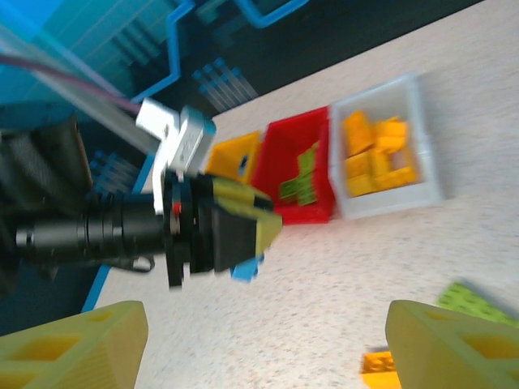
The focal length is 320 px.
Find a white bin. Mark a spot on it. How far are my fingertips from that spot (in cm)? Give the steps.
Where the fingertips would meet: at (265, 315), depth ≈ 9.3 cm
White bin: at (392, 99), depth ≈ 45.7 cm
Forward = object depth - fingertip depth = 45.7 - 9.3 = 36.4 cm
Right of the fingertips ≈ 18.9 cm
Down from the fingertips ≈ -17.7 cm
Straight-line distance = sqrt(forward^2 + right^2 + down^2) = sqrt(36.4^2 + 18.9^2 + (-17.7)^2) = 44.7 cm
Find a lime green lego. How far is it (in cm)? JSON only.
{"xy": [458, 299], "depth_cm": 32.0}
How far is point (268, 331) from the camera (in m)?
0.45
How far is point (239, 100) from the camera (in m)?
0.81
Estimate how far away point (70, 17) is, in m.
0.70
